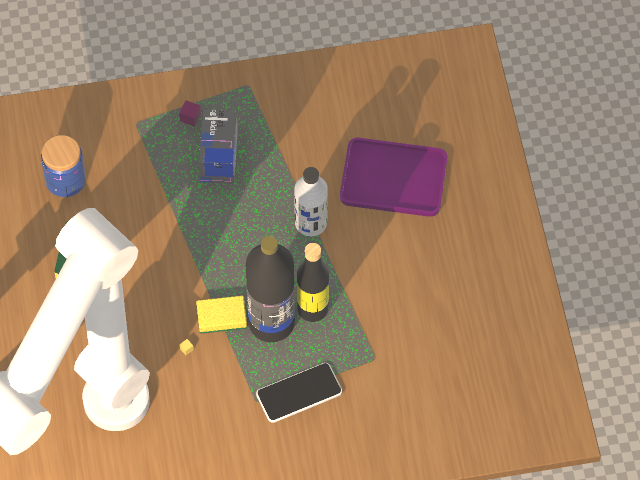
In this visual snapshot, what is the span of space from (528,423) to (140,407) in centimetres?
72.0

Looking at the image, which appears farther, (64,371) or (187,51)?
(187,51)

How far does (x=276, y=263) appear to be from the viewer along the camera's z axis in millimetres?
4613

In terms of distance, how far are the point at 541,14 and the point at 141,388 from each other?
1941mm

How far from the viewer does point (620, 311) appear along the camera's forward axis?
5832 millimetres

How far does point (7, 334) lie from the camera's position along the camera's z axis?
484.8 cm

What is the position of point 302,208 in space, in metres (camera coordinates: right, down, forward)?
(-0.033, -0.060, 4.862)

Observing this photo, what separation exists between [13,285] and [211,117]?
504 mm

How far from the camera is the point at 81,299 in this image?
4.205m

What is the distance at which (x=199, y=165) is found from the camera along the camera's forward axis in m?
4.948

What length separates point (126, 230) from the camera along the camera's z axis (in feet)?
16.261

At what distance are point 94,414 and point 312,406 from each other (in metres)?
0.404

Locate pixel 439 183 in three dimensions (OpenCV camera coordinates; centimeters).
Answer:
(23.3, -11.0, 500.5)

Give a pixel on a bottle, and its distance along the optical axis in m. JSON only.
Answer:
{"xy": [270, 291], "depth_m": 4.657}

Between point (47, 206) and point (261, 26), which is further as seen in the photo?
point (261, 26)

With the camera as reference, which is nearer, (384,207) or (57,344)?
(57,344)

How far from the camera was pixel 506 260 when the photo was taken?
492.7cm

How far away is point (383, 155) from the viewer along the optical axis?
5035mm
